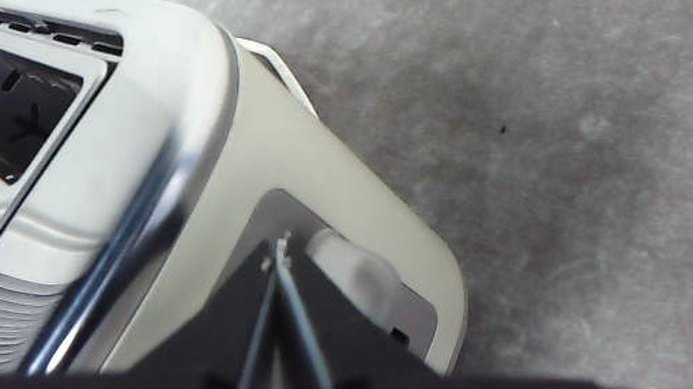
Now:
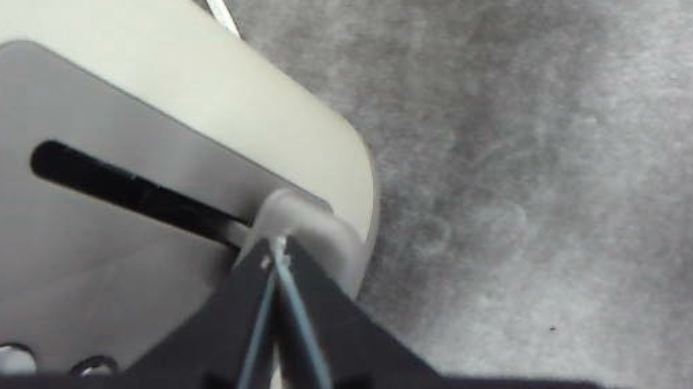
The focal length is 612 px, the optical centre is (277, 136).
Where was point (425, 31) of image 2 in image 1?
[501, 164]
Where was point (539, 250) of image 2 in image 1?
[602, 359]
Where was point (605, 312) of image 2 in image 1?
out of view
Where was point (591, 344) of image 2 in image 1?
out of view
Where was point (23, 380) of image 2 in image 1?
on the gripper
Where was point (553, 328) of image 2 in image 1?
out of view
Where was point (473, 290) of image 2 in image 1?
out of view
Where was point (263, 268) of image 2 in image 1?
on the gripper
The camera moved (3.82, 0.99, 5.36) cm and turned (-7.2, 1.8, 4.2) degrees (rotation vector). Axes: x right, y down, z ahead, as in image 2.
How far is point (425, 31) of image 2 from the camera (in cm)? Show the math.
In image 1: (501, 164)
Lens distortion: small
With the camera's turn undone = (501, 164) rotated by (7.2, -1.8, -4.2) degrees = (479, 71)
Parallax in x = 479 - 425 = 54 px
Pixels from centre = 479 - 277 = 202 px
Depth = (focal length * move right - pixels from centre * move ahead) / parallax = (612 * 3.82 - 202 * 5.36) / 54 = (2337.84 - 1082.72) / 54 = 1255.12 / 54 = 23.2 cm
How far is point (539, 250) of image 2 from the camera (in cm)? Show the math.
In image 1: (602, 359)
Lens distortion: small
With the camera's turn undone = (602, 359) rotated by (7.2, -1.8, -4.2) degrees = (579, 250)
Parallax in x = 579 - 539 = 40 px
Pixels from centre = 579 - 277 = 302 px
Depth = (focal length * move right - pixels from centre * move ahead) / parallax = (612 * 3.82 - 302 * 5.36) / 40 = (2337.84 - 1618.72) / 40 = 719.12 / 40 = 18.0 cm
